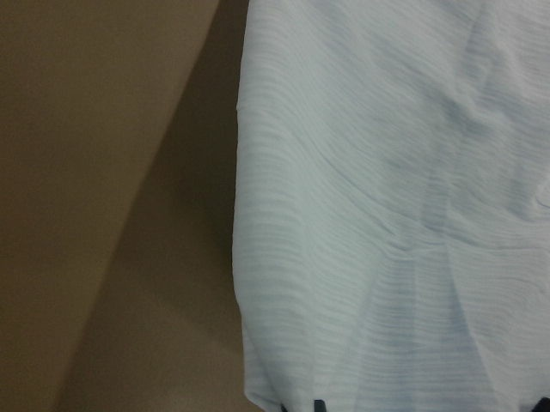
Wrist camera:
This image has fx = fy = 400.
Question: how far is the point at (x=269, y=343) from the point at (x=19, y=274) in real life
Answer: about 134 mm

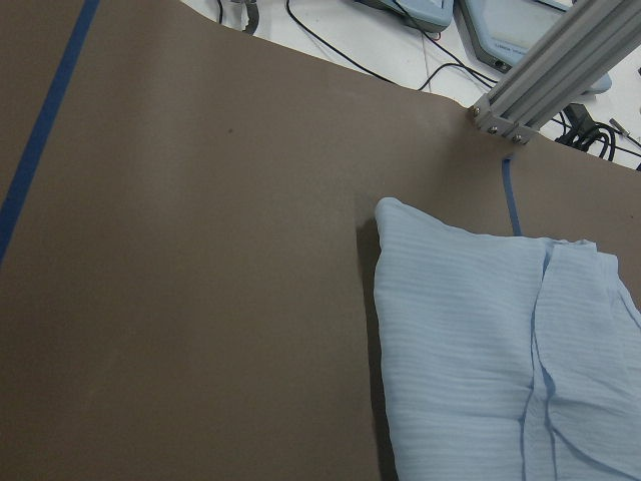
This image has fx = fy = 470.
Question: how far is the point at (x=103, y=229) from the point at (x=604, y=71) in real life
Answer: about 432 mm

